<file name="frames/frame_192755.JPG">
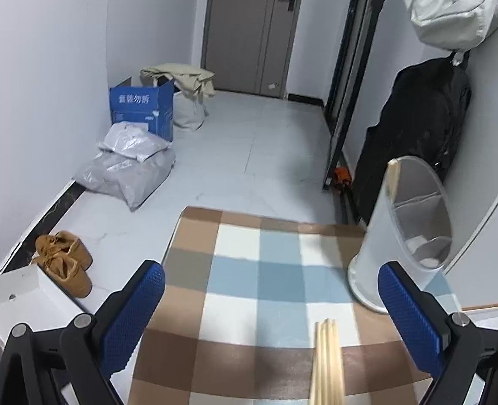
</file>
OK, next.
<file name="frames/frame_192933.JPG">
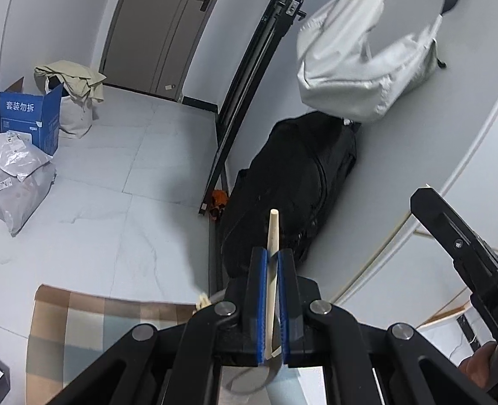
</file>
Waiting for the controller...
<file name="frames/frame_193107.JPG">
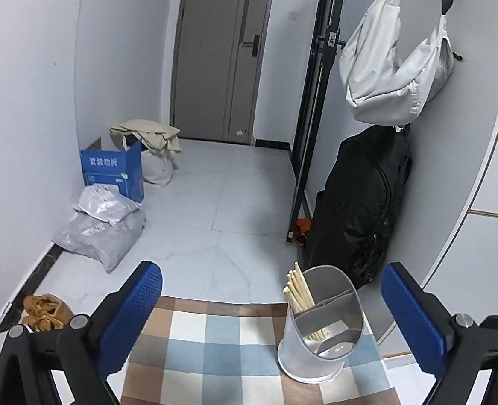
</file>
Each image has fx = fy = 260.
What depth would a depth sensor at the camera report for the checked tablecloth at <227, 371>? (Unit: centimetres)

36.7cm

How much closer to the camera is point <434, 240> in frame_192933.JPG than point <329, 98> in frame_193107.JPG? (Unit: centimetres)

80.8cm

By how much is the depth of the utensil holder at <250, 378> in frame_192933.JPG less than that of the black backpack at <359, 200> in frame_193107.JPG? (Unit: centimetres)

28.3cm

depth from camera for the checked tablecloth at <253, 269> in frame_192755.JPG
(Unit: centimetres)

35.0cm

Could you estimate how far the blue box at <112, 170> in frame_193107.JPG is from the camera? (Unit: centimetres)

122.4cm

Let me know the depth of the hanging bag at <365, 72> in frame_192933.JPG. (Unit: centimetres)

32.3cm

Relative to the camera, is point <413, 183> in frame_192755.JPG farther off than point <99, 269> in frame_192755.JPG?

No

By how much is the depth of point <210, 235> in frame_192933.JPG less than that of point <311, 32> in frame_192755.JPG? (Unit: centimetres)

79.8cm

